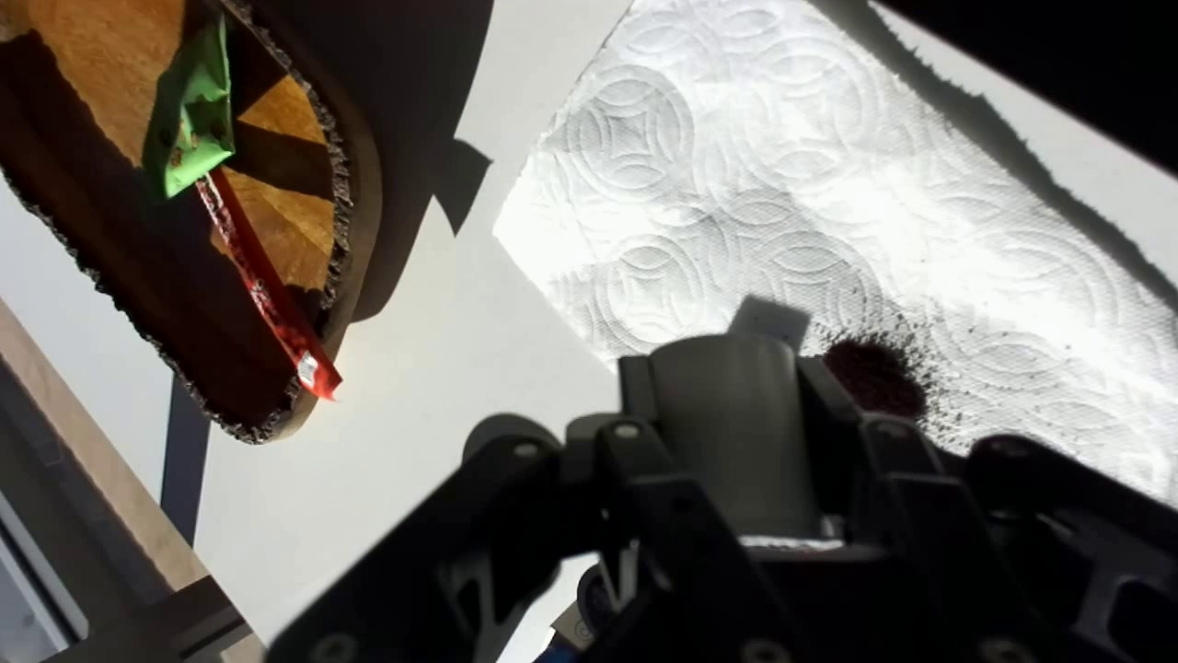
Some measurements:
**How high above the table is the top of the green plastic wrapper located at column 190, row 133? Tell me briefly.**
Its top is 52 mm up.

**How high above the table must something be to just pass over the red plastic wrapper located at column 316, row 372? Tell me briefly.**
Its top is 67 mm up.

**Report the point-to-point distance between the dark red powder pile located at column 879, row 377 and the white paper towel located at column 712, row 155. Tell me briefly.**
About 114 mm.

